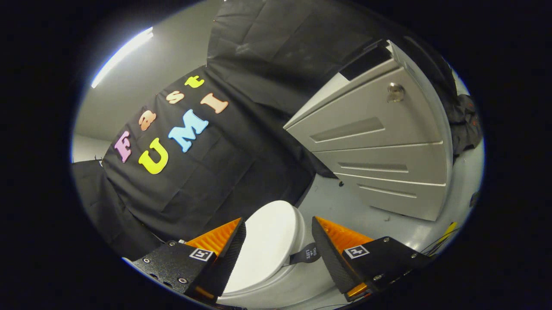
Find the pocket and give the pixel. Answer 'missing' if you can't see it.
missing
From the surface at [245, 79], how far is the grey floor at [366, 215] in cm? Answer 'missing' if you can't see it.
148.6 cm.
